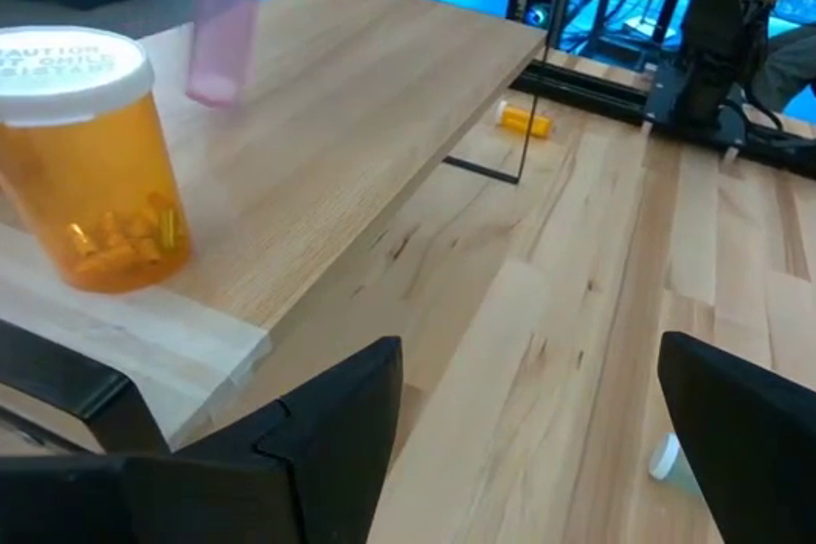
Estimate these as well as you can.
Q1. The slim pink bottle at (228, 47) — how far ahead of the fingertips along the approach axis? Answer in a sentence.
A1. The forward distance from the fingertips along the tool axis to the slim pink bottle at (228, 47) is 15.6 cm.

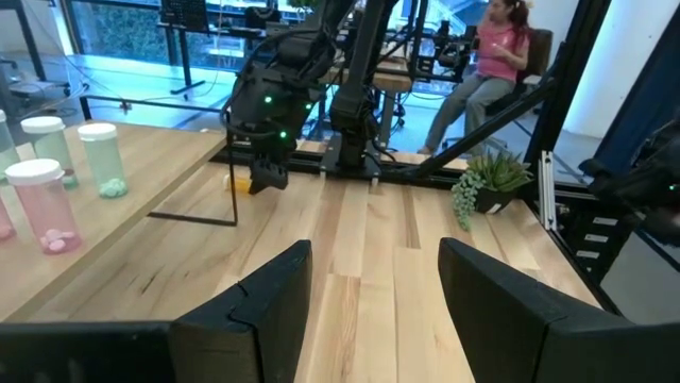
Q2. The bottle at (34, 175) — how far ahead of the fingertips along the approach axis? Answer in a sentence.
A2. The forward distance from the fingertips along the tool axis to the bottle at (34, 175) is 11.3 cm.

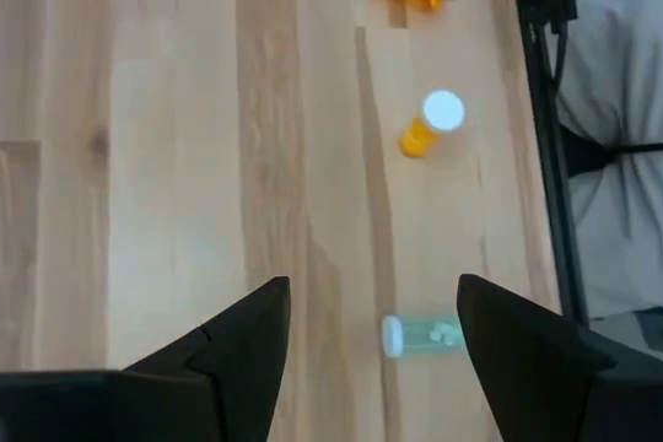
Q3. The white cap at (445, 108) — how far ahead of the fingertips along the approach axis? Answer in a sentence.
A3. The forward distance from the fingertips along the tool axis to the white cap at (445, 108) is 15.9 cm.

